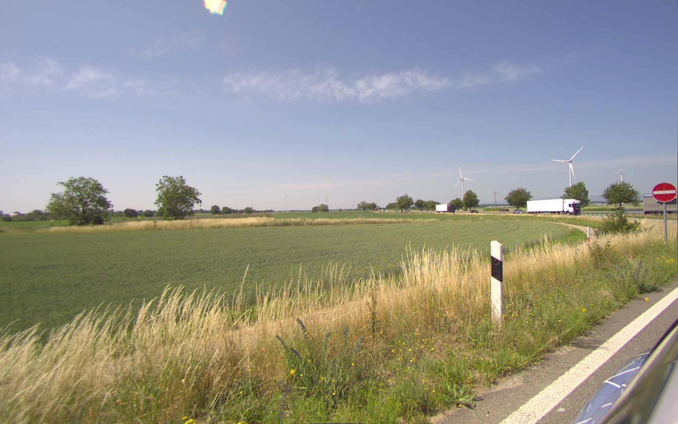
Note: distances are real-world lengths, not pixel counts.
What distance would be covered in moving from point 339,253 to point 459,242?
1100 cm

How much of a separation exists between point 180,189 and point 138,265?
6366cm

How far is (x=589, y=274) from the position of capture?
8.67m

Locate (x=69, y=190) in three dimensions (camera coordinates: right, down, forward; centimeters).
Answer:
(-5865, -374, 7769)

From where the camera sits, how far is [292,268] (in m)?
19.3

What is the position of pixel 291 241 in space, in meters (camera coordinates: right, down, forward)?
(-3.95, 3.02, 32.43)

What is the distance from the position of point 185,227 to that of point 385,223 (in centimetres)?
3225

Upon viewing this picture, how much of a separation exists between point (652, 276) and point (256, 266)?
16.9 meters

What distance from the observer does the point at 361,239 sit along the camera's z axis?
33927 mm

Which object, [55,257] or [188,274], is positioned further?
[55,257]

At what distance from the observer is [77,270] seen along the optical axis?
20250 mm

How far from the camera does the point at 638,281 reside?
269 inches

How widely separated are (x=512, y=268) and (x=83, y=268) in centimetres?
2295

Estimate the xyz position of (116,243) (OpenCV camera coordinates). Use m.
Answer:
(-20.32, 3.21, 32.70)

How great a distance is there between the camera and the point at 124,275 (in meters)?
18.6

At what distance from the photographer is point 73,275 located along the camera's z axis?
59.0 ft

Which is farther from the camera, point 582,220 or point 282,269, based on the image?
point 582,220

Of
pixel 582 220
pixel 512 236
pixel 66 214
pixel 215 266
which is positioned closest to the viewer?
pixel 215 266

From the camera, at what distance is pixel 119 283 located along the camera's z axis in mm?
16226

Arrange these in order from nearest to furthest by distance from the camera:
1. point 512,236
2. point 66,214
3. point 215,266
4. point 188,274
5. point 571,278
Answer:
point 571,278 → point 188,274 → point 215,266 → point 512,236 → point 66,214

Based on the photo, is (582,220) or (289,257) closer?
(289,257)

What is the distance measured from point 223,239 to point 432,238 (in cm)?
2097

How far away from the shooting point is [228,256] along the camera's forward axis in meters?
24.3
